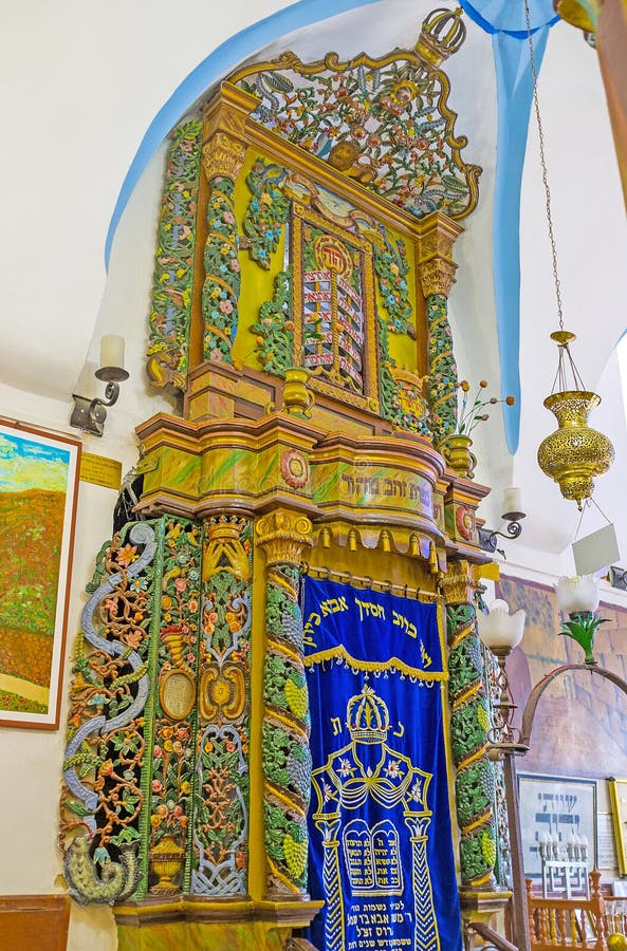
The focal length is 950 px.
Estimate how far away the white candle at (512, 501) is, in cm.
702.3
